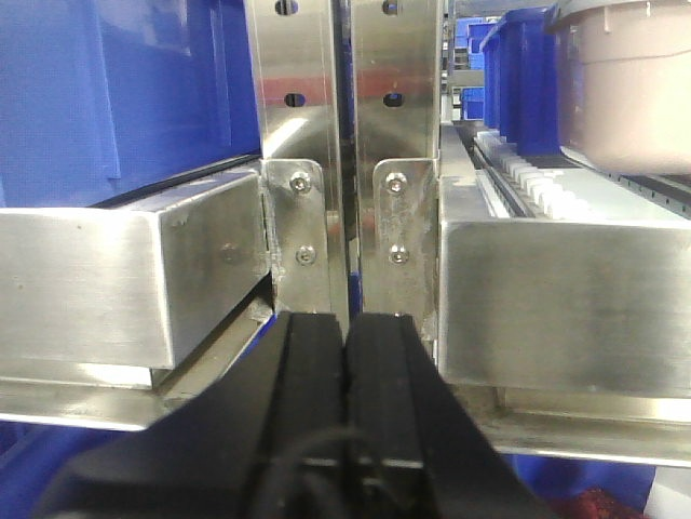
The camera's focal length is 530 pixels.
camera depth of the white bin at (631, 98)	39.6 centimetres
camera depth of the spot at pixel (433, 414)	7.8 centimetres
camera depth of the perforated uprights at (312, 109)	30.9 centimetres
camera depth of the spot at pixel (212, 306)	27.4 centimetres
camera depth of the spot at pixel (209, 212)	26.9 centimetres
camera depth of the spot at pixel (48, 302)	23.0 centimetres
